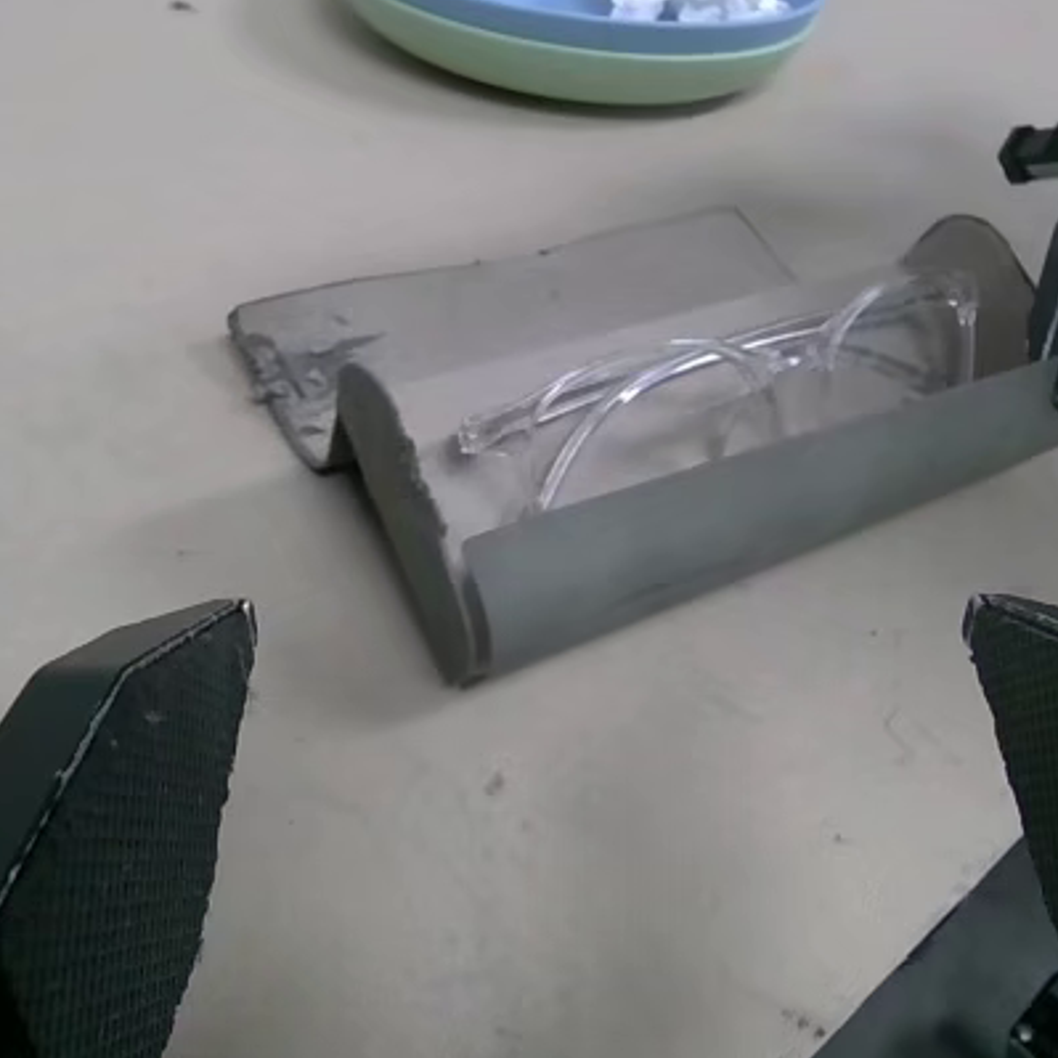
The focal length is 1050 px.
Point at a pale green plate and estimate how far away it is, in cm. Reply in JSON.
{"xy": [526, 64], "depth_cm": 33.9}
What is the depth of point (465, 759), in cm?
16.6
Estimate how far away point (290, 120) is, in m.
0.325
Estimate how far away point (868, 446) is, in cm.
19.1
